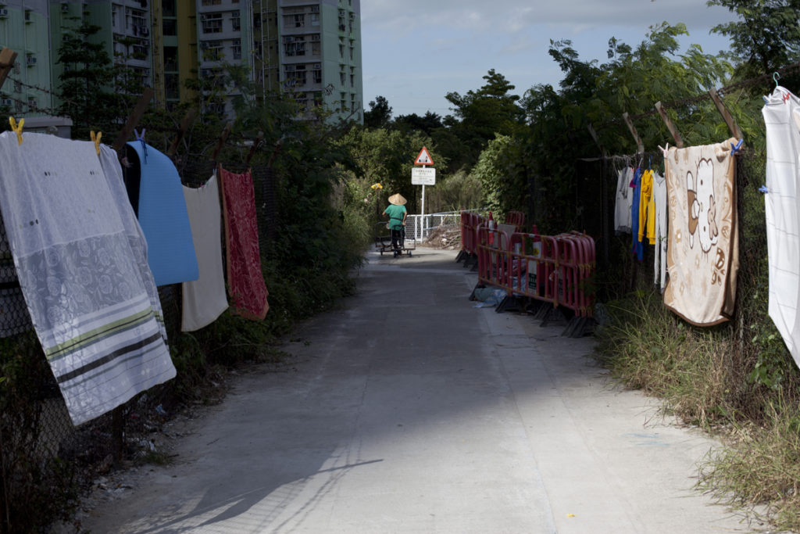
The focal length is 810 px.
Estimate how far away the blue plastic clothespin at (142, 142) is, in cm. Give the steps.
Edges: (142, 128), (145, 162)
Actual size ≈ 24.0 cm
Size in pixels = √((145 - 142)² + (162 - 128)²) = 34 px
Distance from the camera = focal length · actual size / size in pixels = 810 · 24.0 / 34 = 571.8 cm
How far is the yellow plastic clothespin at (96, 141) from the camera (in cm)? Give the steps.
Edges: (101, 131), (98, 154)
Actual size ≈ 14.0 cm
Size in pixels = √((101 - 98)² + (154 - 131)²) = 23 px
Distance from the camera = focal length · actual size / size in pixels = 810 · 14.0 / 23 = 493.0 cm
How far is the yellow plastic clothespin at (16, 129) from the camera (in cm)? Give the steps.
Edges: (22, 118), (20, 144)
Actual size ≈ 13.0 cm
Size in pixels = √((22 - 20)² + (144 - 118)²) = 26 px
Distance from the camera = focal length · actual size / size in pixels = 810 · 13.0 / 26 = 405.0 cm
